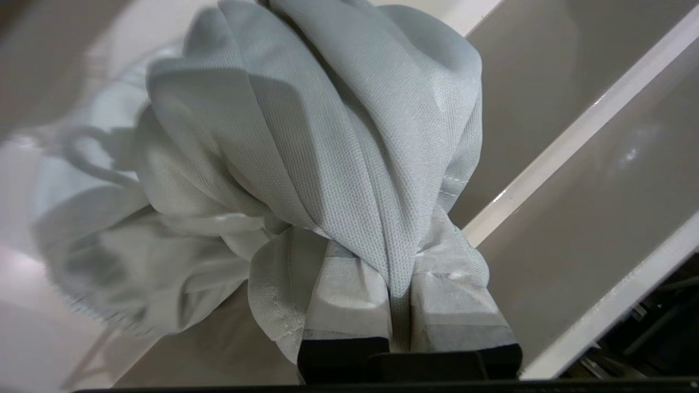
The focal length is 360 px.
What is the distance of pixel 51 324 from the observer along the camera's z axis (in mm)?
298

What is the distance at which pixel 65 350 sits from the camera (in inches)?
12.08

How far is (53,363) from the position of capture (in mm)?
306

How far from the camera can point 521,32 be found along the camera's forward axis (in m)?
0.264

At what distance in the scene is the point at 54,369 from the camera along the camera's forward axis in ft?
1.010

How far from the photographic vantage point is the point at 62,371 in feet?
1.018
